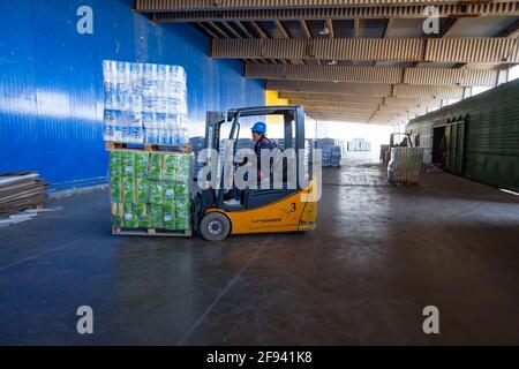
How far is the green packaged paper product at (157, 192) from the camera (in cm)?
539.8
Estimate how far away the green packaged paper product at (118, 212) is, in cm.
548.4
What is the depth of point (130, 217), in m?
5.473
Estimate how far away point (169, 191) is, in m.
5.398
